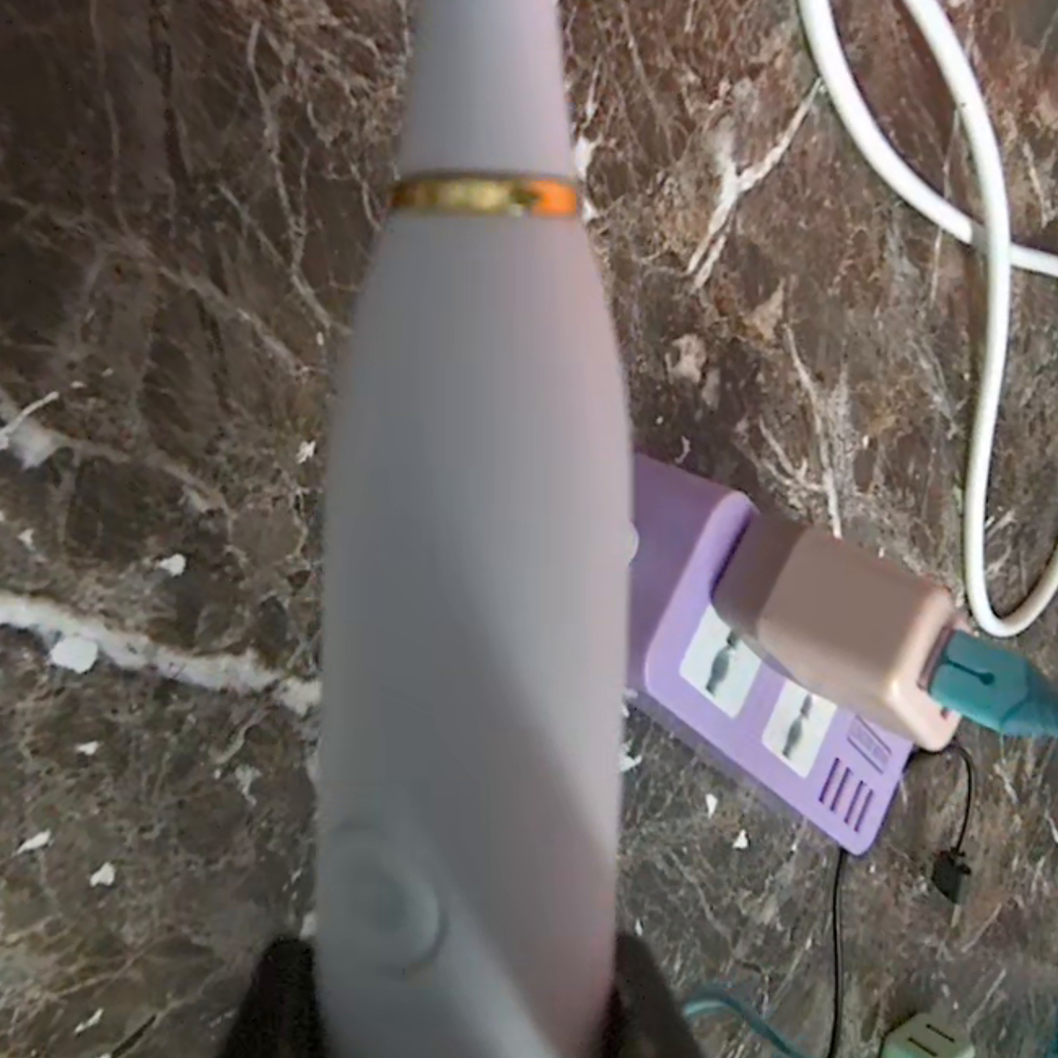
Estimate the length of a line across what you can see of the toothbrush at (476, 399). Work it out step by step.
Physical size ≈ 2.0 cm
Opposite edges: (336, 396), (624, 404)
Size in pixels = √((624 − 336)² + (404 − 396)²) = 288 px
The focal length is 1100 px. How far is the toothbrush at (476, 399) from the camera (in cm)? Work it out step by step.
Depth = focal length × physical size / size in pixels = 1100 × 2.0 / 288 = 7.6 cm
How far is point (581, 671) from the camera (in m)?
0.075
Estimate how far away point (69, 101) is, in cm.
16.4
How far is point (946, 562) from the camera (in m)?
0.416
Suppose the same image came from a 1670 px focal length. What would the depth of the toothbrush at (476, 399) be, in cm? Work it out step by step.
Depth = focal length × physical size / size in pixels = 1670 × 2.0 / 288 = 11.6 cm
